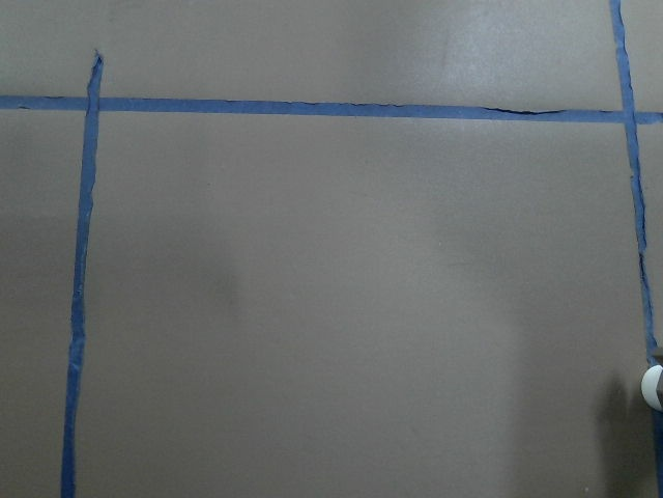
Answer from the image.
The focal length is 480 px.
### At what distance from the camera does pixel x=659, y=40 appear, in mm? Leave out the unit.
384

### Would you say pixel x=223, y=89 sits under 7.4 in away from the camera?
no

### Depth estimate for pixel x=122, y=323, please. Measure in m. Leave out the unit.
0.322

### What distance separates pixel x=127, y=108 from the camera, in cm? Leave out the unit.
34.3

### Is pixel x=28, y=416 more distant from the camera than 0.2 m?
yes

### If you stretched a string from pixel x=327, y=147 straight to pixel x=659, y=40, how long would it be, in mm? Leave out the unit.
284

